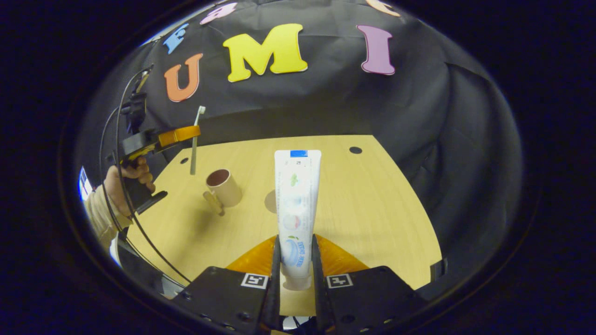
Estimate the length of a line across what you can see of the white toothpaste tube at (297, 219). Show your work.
Actual span ≈ 2.8 cm
Endpoints: (277, 219), (314, 219)
Span in pixels = 314 − 277 = 37 px
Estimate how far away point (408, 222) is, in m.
0.29
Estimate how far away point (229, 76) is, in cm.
49.5
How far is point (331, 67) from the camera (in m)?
0.43
